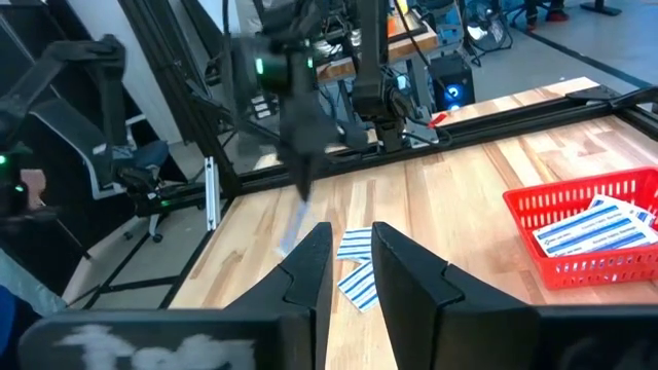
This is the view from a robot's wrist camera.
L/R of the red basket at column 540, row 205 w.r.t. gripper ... Right
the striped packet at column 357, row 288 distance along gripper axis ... 25 centimeters
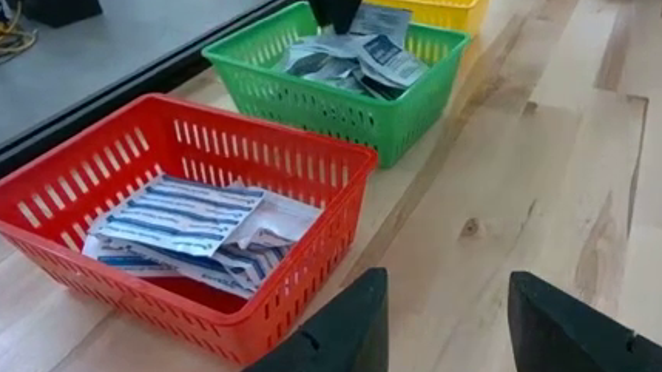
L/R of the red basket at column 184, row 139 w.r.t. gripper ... Left
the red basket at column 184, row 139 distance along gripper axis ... 19 centimeters
